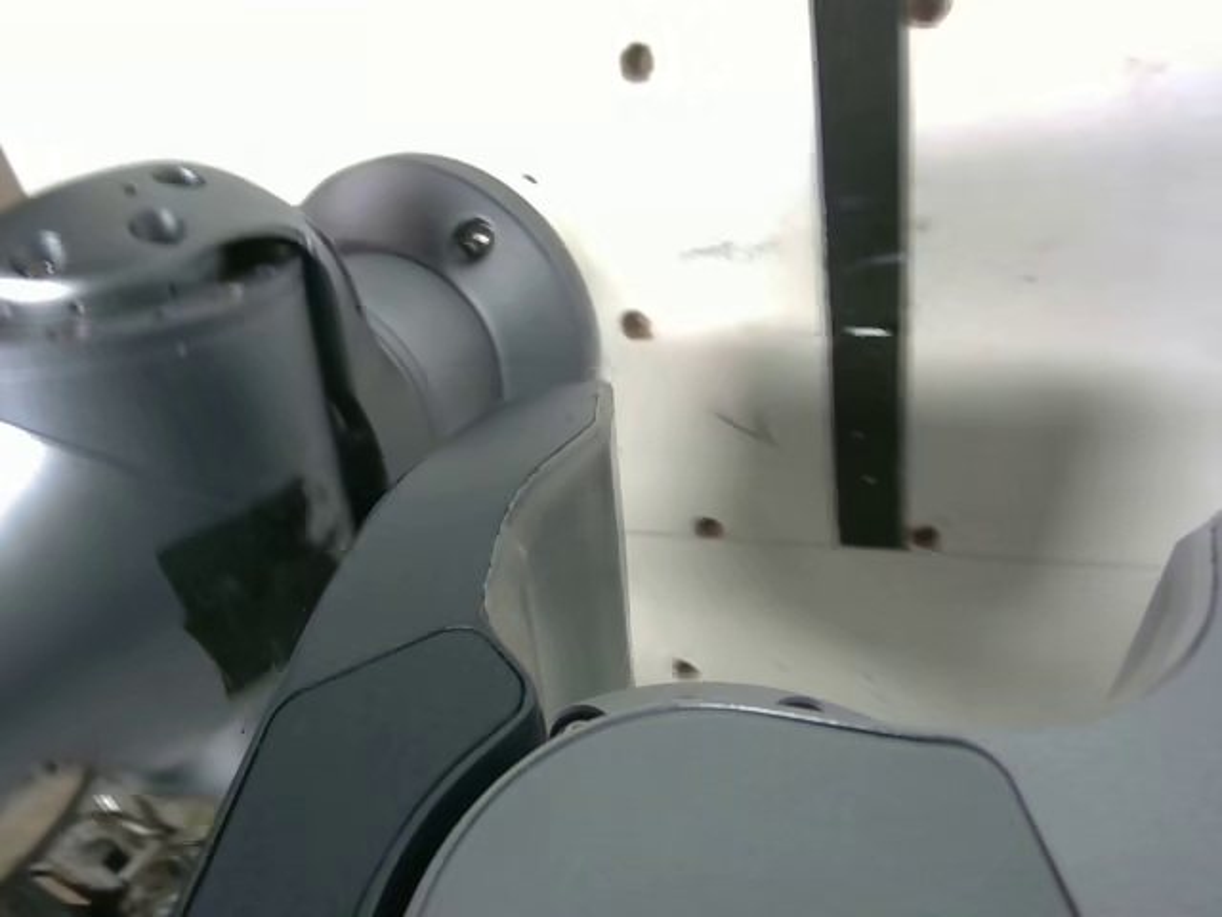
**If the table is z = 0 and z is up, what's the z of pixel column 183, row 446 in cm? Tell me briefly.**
It's 11.5 centimetres up.

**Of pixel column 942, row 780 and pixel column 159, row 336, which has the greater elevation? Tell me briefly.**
It's pixel column 942, row 780.

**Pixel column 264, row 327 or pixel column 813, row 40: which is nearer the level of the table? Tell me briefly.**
Pixel column 813, row 40 is lower.

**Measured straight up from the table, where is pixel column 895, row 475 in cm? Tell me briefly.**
Its height is 0.0 centimetres.

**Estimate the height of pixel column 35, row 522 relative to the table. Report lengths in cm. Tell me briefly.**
It's 13.4 centimetres up.

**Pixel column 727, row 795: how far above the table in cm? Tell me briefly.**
Its height is 15.6 centimetres.

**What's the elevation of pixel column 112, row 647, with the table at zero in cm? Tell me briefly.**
It's 13.6 centimetres up.

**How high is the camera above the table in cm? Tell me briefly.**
The camera is at 19.0 centimetres.

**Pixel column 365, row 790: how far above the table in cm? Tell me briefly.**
It's 16.1 centimetres up.

